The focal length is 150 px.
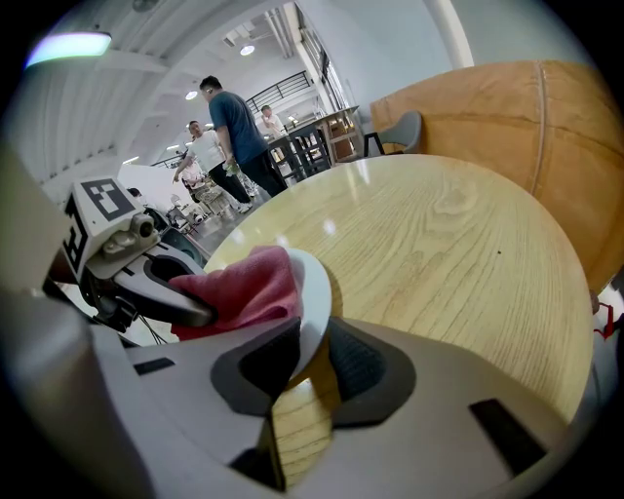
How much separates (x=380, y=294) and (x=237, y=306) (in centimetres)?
13.4

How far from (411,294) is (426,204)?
130 millimetres

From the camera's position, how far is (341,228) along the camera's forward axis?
191 millimetres

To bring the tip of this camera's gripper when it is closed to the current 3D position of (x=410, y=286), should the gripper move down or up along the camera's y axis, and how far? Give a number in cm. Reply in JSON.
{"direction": "up", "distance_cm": 1.9}

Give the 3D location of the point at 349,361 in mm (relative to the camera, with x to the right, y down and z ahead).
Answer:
(21, 69, 71)

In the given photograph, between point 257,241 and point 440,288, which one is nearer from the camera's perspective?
point 440,288

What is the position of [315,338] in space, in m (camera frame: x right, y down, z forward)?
(0.002, 0.077, 0.106)

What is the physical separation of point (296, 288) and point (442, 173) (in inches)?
11.68

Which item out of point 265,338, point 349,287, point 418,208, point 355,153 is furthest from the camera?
point 355,153

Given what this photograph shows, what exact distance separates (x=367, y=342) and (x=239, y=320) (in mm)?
121

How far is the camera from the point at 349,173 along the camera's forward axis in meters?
0.332

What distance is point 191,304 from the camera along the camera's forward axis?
0.357 ft

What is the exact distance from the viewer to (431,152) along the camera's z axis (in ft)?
2.349

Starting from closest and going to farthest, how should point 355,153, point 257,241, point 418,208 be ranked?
point 418,208, point 257,241, point 355,153

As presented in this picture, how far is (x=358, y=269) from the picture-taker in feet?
0.445

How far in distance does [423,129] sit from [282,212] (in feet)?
3.678

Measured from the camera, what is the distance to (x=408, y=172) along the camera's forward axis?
0.770 ft

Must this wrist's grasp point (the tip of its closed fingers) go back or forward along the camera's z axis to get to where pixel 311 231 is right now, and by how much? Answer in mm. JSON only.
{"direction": "forward", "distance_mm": 108}

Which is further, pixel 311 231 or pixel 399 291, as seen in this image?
pixel 311 231

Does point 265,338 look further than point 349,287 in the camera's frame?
No

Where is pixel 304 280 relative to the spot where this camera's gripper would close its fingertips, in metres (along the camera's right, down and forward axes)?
(-0.002, -0.017, 0.037)

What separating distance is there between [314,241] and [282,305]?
0.095 metres

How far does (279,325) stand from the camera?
0.304ft

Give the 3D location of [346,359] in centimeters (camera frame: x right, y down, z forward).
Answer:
(2.0, 7.0, 7.4)

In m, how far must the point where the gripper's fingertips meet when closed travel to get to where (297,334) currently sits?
0.018

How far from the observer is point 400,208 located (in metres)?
0.173

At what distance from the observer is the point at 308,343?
105 millimetres
